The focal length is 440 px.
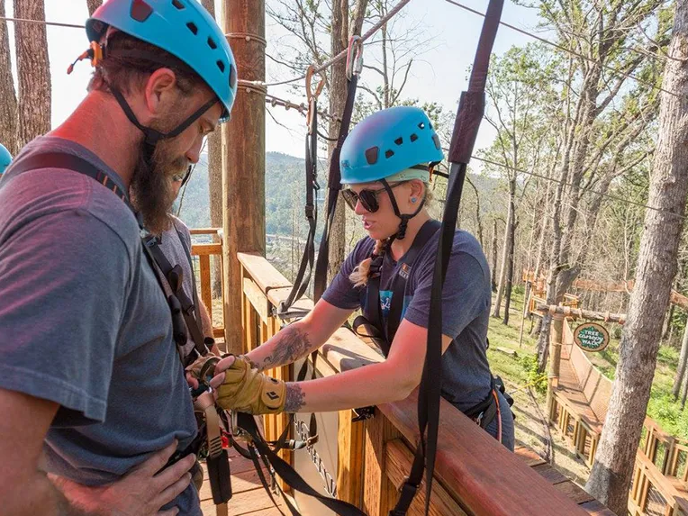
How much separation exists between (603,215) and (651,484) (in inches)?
971

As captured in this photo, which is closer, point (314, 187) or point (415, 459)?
point (415, 459)

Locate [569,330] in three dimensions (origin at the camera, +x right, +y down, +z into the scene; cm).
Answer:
(1147, 368, 2298)

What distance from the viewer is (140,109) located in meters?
1.05

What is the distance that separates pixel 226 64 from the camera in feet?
4.00

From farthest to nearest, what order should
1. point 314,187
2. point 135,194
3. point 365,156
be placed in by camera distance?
point 314,187 > point 365,156 > point 135,194

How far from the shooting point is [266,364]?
209cm

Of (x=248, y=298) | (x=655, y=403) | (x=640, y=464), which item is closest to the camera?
(x=248, y=298)

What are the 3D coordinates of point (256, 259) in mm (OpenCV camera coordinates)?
(-714, 15, 3488)

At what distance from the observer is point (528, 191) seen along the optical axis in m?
32.0

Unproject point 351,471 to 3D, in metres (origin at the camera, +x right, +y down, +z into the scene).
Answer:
(0.03, 0.88, 1.80)

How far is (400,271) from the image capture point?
6.26ft

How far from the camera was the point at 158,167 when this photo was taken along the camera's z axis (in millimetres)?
1107

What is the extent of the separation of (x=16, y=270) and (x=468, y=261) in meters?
1.40

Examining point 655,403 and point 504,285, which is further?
point 504,285

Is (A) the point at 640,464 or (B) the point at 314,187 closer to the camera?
(B) the point at 314,187

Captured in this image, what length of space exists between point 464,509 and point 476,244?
0.93m

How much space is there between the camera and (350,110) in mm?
2199

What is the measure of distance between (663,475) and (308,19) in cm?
1739

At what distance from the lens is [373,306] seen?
6.72ft

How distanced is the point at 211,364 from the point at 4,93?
831cm

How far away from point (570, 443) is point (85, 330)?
60.2 ft

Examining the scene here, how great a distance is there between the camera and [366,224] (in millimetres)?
2029
